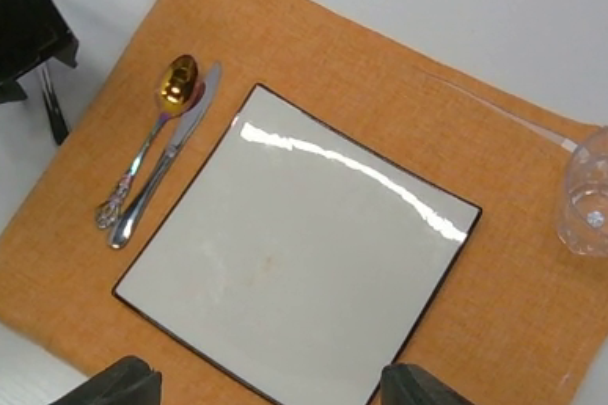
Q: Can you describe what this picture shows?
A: A place setting seen from above, with a square dark-rimmed plate, a spoon and knife beside it, and part of a clear cup at the right edge.
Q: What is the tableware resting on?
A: It is on an orange-brown mat over a white surface.
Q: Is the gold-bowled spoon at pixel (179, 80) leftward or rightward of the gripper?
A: left
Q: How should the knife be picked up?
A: By its handle, not the blade.
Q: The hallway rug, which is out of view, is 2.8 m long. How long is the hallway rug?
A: The hallway rug is 2.8 m long.
